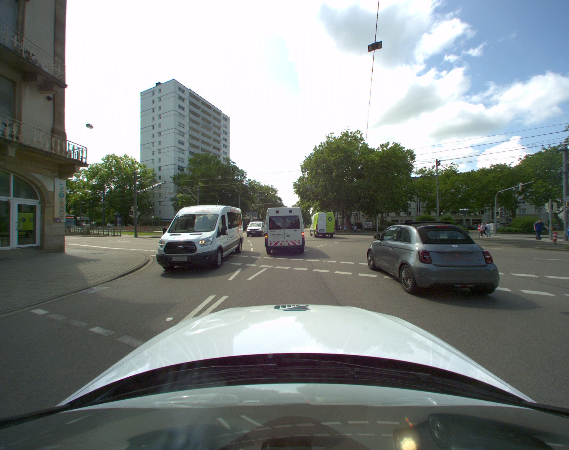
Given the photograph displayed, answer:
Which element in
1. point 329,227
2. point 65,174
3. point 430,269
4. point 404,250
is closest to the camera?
point 430,269

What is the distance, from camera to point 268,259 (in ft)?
31.2

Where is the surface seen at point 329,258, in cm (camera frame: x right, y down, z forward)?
(172, 145, 899)

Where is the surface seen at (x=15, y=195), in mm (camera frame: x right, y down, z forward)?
(-12036, -1252, 9395)

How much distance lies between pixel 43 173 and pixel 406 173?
132 feet

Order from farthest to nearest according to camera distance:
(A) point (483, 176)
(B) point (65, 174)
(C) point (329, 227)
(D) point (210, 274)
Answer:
1. (A) point (483, 176)
2. (C) point (329, 227)
3. (B) point (65, 174)
4. (D) point (210, 274)

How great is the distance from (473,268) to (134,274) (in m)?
9.22

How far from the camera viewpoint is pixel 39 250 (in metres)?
10.1

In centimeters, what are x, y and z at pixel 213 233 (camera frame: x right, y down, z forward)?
(-276, 33, 781)

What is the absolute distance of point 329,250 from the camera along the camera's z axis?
11750 millimetres

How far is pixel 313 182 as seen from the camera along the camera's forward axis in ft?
129

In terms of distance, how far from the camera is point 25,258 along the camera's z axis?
8.84 meters

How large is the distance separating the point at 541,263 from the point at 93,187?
8047 centimetres

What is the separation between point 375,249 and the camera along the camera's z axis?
645cm

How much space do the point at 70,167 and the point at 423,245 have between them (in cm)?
1589

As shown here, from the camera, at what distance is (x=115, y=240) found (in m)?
21.1

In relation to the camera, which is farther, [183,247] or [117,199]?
[117,199]

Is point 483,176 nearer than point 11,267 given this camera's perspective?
No

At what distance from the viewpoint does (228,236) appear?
9.05m

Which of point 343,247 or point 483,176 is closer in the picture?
point 343,247

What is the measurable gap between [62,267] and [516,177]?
84.3m

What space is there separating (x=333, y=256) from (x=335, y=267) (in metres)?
2.54

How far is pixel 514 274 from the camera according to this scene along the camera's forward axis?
238 inches
